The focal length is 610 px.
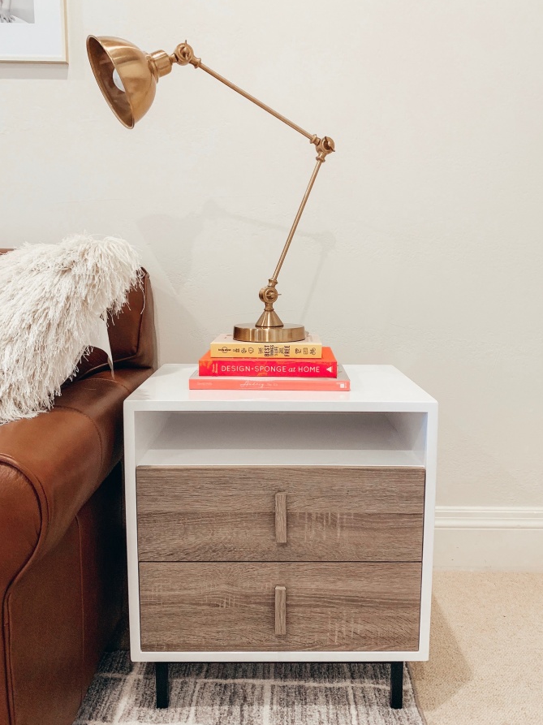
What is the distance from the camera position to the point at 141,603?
1.03 m

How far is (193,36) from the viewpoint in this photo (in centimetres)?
140

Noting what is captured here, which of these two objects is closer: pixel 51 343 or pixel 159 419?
pixel 51 343

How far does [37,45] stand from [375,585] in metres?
1.37

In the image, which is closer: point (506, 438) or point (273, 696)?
point (273, 696)

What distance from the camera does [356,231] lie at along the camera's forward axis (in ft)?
4.82

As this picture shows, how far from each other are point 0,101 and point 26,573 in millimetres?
1162

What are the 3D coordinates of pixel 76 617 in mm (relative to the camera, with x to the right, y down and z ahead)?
(-308, 402, 964)

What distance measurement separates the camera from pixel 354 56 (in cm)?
141

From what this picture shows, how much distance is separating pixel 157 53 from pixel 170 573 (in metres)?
0.91

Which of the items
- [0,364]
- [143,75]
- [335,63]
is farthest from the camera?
[335,63]

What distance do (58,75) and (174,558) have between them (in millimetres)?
1127

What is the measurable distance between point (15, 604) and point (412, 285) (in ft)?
3.63

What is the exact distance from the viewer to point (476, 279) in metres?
1.49

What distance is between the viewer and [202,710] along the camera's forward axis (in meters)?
1.06

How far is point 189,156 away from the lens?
1440mm

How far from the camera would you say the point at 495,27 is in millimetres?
1397

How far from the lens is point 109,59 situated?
1123 mm

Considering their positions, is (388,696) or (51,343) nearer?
(51,343)

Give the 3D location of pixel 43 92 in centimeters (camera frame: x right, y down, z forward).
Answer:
(-53, -63, 142)

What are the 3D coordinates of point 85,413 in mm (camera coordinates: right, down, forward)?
(-283, 78, 927)

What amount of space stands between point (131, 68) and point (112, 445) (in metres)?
0.64

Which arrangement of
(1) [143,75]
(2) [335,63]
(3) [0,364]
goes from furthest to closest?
(2) [335,63]
(1) [143,75]
(3) [0,364]
